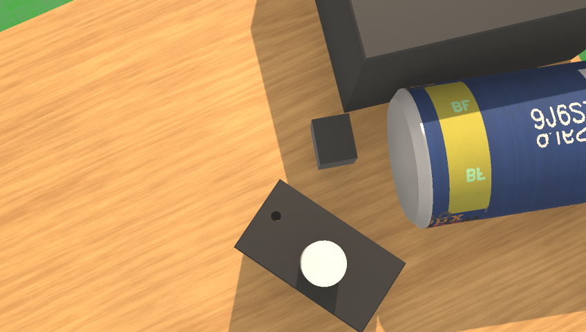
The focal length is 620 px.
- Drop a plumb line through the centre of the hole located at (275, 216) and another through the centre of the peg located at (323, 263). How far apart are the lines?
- approx. 3 centimetres
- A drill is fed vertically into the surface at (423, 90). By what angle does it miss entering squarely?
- approx. 57°
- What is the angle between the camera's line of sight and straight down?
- approx. 8°
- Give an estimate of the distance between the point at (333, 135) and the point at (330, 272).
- approx. 9 centimetres
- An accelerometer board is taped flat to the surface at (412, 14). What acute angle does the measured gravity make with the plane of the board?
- approx. 90°
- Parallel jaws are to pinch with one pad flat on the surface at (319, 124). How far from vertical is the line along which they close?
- approx. 0°
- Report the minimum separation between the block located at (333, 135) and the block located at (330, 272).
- approx. 2 centimetres
